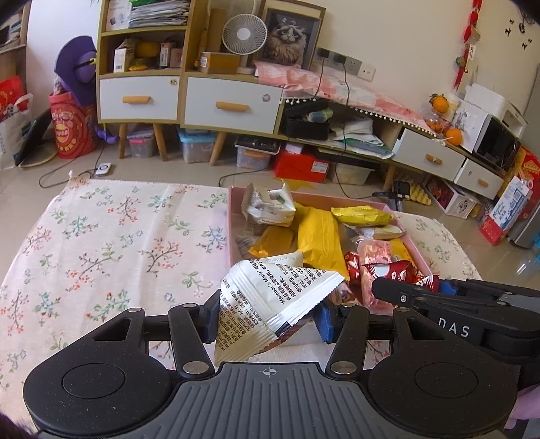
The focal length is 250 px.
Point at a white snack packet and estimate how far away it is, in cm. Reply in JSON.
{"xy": [265, 298], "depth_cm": 11.9}
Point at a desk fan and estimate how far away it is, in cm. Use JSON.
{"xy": [244, 32], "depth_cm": 76.3}
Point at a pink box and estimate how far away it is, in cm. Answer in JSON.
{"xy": [321, 202], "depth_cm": 35.8}
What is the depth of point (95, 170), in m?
0.883
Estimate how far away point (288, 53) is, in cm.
94.3
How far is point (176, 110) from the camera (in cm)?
86.2
